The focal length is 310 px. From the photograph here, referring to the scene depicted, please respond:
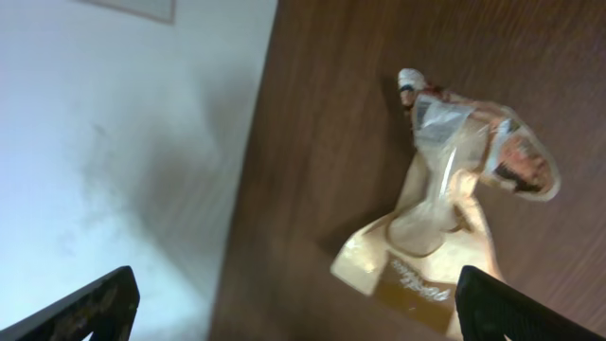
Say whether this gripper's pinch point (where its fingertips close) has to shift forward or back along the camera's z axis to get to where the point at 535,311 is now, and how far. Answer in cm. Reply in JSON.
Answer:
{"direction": "back", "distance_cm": 2.9}

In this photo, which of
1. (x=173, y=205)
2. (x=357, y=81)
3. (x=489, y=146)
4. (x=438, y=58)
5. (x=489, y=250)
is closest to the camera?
(x=489, y=146)

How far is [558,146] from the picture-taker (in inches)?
8.98

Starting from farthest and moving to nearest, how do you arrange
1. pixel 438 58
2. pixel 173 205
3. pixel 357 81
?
pixel 173 205 > pixel 357 81 > pixel 438 58

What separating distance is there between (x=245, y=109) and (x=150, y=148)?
132 millimetres

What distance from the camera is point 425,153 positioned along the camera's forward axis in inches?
9.78

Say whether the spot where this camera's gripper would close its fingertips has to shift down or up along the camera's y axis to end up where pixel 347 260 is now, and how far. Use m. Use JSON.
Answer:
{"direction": "down", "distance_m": 0.052}

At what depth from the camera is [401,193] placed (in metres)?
0.30

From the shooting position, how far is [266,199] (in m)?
0.41

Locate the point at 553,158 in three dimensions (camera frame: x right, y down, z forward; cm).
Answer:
(19.2, -0.8, 23.1)

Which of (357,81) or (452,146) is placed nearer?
(452,146)

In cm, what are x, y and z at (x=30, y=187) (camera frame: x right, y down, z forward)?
(-21.5, 1.4, 24.2)

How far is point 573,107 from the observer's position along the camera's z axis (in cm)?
22.1

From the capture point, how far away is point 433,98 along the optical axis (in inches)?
9.24

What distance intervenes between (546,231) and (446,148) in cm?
10.6

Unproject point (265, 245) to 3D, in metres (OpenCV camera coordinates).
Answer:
(-0.048, 0.105, 0.424)

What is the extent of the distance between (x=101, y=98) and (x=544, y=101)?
0.35m

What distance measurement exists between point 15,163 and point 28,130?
0.090ft

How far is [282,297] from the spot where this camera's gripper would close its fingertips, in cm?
35.3

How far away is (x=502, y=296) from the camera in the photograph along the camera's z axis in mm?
74

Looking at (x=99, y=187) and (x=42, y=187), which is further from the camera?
(x=99, y=187)

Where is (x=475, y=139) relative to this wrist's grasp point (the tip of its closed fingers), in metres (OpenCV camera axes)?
(0.124, -0.056, 0.121)

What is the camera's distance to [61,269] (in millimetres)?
290

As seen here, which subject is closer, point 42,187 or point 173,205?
point 42,187

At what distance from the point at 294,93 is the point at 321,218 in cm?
15.1

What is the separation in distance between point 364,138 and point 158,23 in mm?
219

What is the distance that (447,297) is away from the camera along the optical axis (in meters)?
0.24
